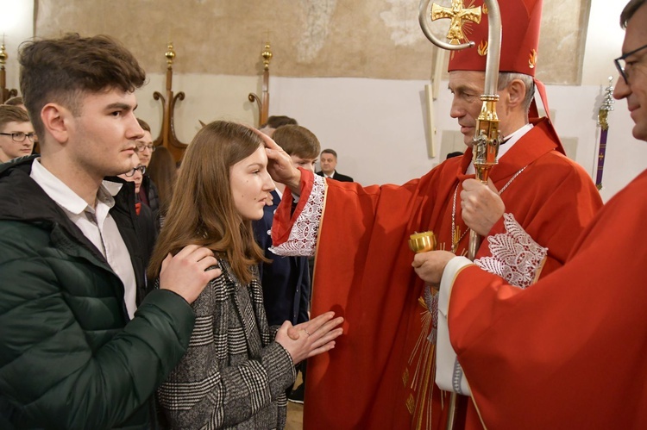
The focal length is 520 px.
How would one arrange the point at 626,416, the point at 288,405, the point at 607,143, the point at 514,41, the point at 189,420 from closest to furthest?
the point at 626,416, the point at 189,420, the point at 514,41, the point at 288,405, the point at 607,143

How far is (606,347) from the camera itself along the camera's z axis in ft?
3.57

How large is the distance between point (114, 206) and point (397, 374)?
1.22 metres

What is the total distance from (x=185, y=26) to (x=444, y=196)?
614 cm

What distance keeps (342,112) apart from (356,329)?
16.7 ft

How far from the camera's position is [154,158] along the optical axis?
414cm

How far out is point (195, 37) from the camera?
7148 mm

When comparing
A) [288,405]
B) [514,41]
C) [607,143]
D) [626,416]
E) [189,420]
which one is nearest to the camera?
[626,416]

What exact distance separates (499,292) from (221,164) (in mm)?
988

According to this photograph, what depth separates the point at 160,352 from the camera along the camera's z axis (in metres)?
1.24

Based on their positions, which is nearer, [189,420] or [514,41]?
[189,420]

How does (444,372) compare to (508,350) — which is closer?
(508,350)

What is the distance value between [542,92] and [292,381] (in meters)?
1.35

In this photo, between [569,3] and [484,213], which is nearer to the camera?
[484,213]

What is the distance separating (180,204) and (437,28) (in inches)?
218

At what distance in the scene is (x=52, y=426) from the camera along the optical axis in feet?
3.67

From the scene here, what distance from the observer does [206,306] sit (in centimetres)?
148

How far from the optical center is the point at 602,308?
1.08 metres

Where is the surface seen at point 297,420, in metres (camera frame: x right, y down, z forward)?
(-0.18, 1.44, 3.65)

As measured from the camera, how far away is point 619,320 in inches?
42.0

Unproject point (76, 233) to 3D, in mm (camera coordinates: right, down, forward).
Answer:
(-587, 43, 1243)

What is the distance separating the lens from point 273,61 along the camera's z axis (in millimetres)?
6977

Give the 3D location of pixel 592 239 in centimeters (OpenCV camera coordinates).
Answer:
(58, 5, 114)
